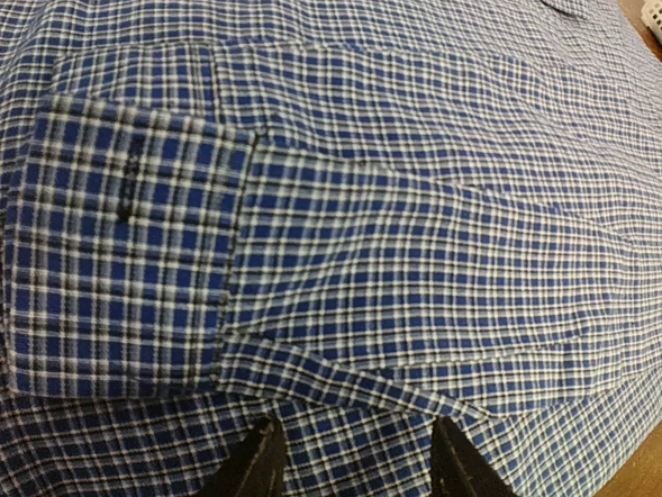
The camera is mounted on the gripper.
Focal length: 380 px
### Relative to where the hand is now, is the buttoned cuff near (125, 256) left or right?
left

